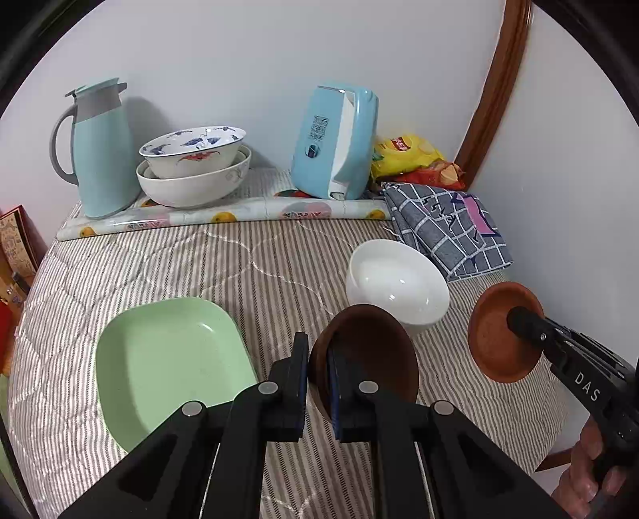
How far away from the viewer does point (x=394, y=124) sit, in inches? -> 18.4 in.
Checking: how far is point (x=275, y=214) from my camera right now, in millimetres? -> 351 mm.
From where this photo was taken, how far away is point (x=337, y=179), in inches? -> 14.2 in.
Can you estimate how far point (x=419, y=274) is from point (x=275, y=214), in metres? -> 0.219 m.
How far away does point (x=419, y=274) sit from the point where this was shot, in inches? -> 11.3 in.
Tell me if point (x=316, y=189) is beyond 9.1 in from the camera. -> Yes.
